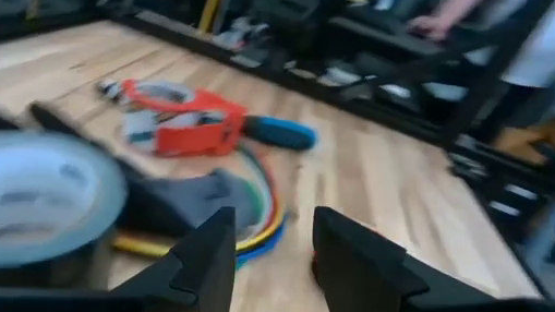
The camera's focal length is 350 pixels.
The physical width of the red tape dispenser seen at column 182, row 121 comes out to 128 millimeters.
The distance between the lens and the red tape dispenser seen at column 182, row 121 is 359 millimeters.
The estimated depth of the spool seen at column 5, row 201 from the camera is 227 millimeters.
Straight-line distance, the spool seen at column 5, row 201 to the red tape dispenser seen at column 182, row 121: 177 millimeters.
